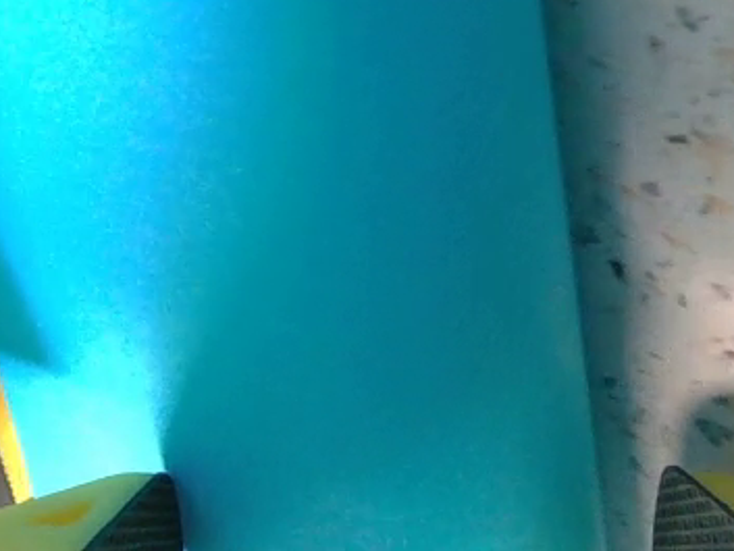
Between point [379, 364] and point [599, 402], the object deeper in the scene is point [599, 402].
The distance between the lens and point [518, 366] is 3.4 inches.
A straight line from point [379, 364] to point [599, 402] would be 1.5 inches long.
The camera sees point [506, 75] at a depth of 3.1 inches.
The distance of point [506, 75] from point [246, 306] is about 1.4 inches.
